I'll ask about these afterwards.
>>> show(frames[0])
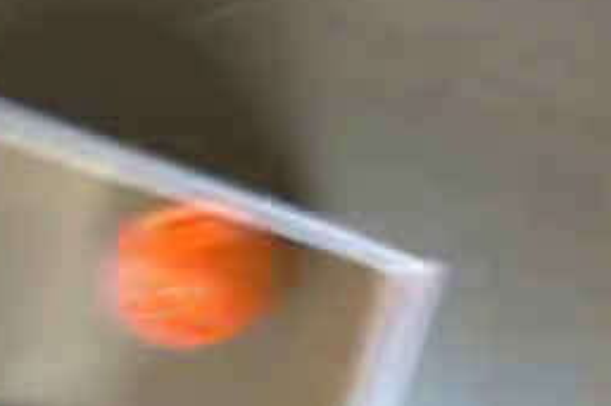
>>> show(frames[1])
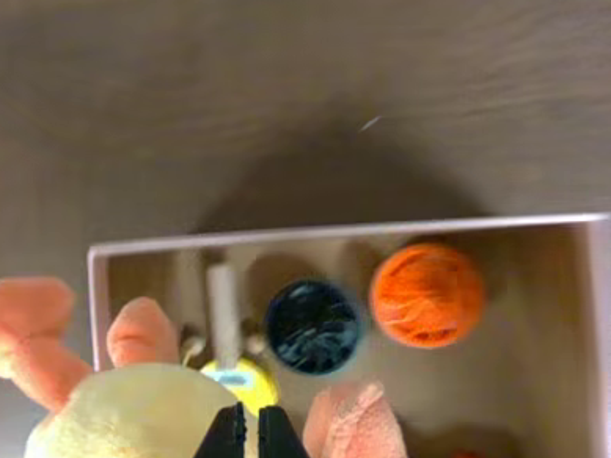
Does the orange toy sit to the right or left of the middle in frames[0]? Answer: left
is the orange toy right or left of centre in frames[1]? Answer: right
